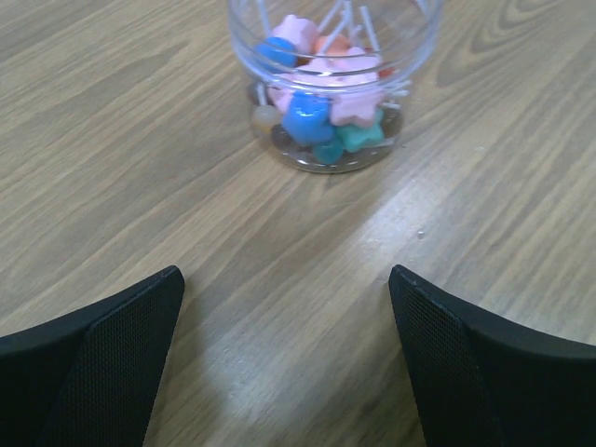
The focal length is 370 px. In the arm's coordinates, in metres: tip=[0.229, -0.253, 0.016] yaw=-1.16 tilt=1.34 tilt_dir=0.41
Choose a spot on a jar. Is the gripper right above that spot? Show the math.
Jar: at (304, 42)
Where the gripper would land: (286, 278)
Error right in the picture ≈ 0.010 m
Error up in the picture ≈ 0.107 m
Picture right, in the arm's axes = (cos(yaw), sin(yaw)) = (cos(-1.16), sin(-1.16)) = (0.399, -0.917)
Picture up, in the arm's axes = (-sin(yaw), cos(yaw)) = (0.917, 0.399)
Move = error right × picture right + error up × picture up = 0.010 × (0.399, -0.917) + 0.107 × (0.917, 0.399) = (0.102, 0.034) m
New position = tip + move = (0.229, -0.253) + (0.102, 0.034) = (0.331, -0.219) m
Length of the move = √(0.102² + 0.034²) = 0.108 m
Lined up (within 0.02 m)? 0.108 ≥ 0.02, so no
